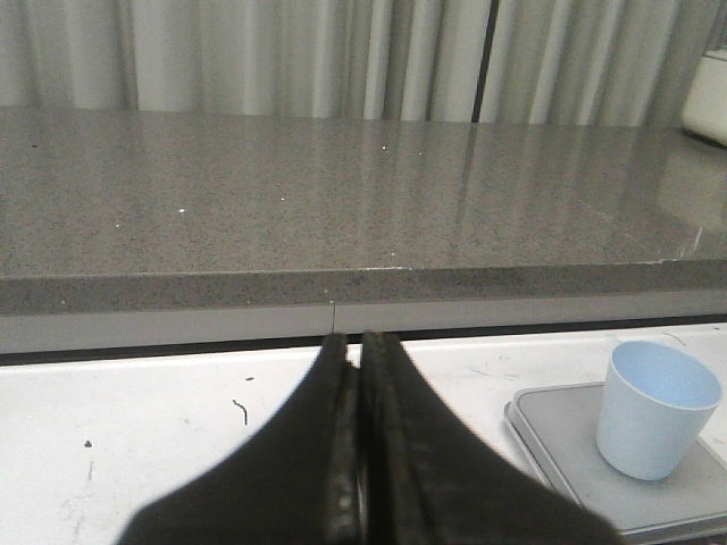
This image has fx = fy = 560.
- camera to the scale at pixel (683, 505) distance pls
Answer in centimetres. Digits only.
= 40.2
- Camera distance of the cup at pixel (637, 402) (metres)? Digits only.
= 0.386
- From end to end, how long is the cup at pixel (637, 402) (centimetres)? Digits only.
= 10.2
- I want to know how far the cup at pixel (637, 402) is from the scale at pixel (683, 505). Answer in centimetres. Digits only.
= 9.0
